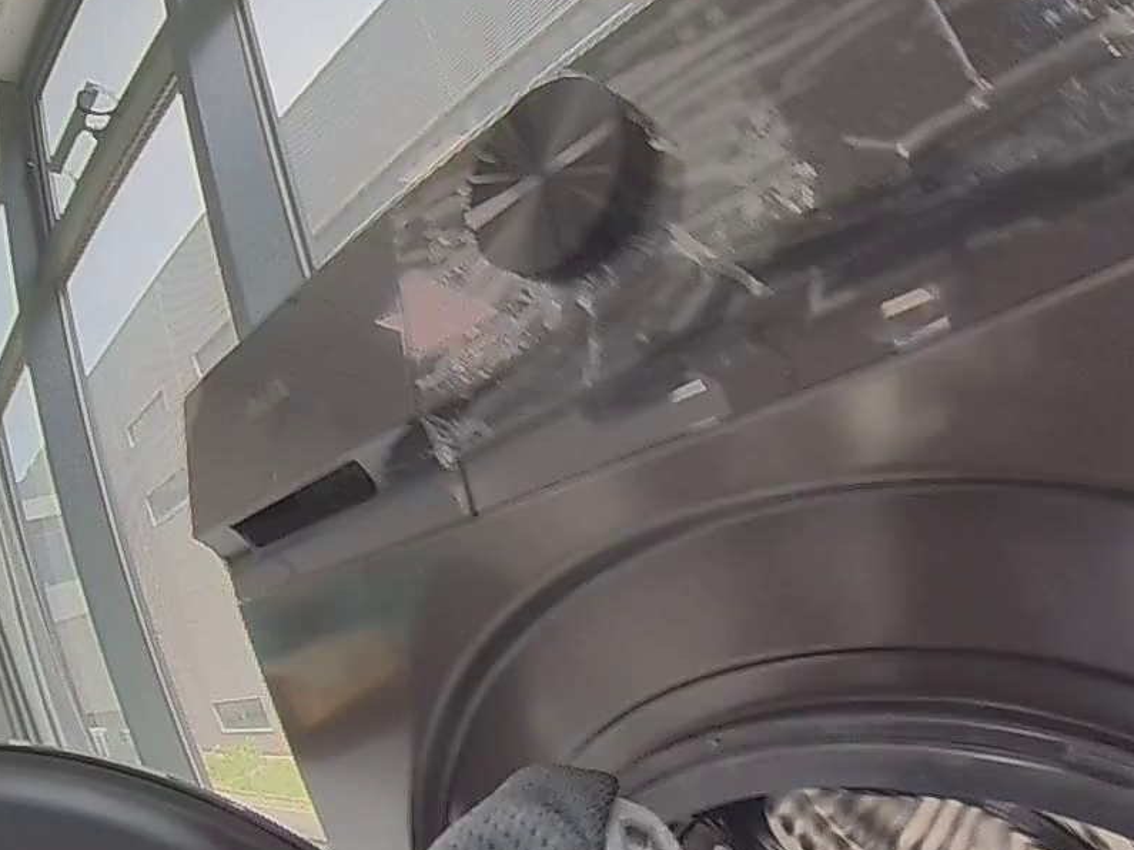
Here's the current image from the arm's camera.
required jaw opening for the round dial (inches): 2.4
measured depth of the round dial (inches): 7.8
